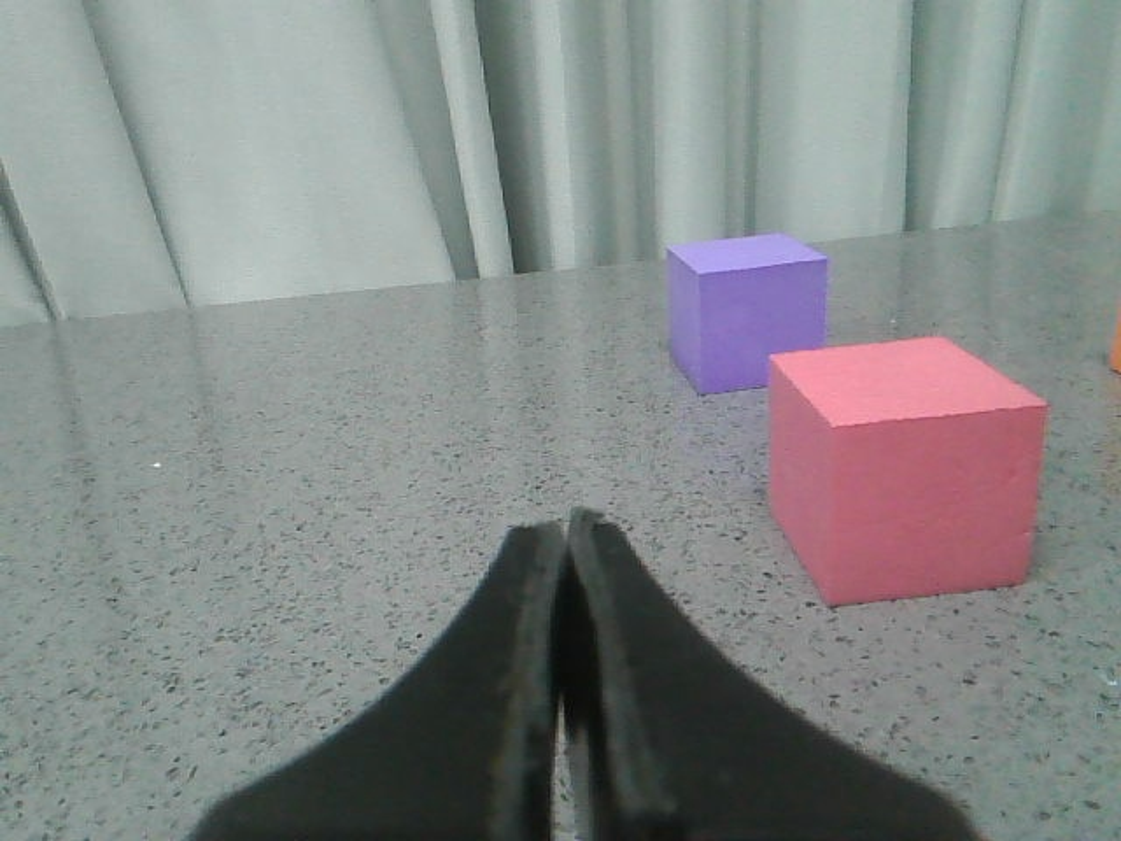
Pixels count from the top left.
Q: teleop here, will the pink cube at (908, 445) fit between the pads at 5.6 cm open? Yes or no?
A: no
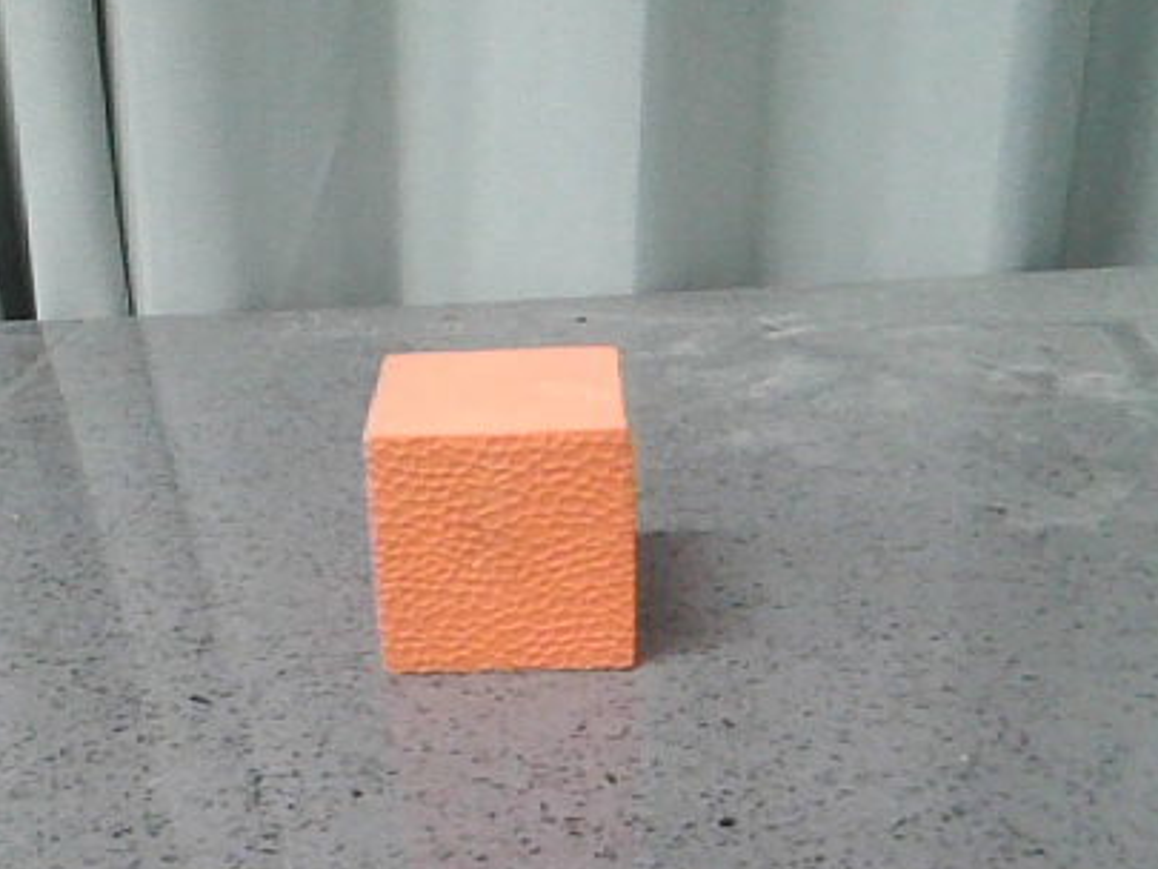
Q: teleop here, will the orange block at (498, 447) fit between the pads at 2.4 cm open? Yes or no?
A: no
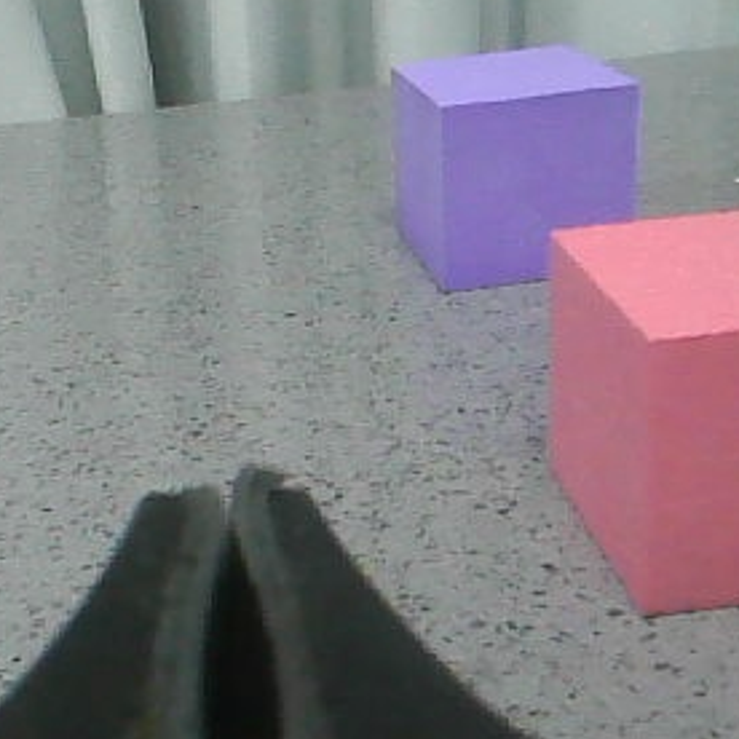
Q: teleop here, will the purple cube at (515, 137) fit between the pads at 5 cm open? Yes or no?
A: no
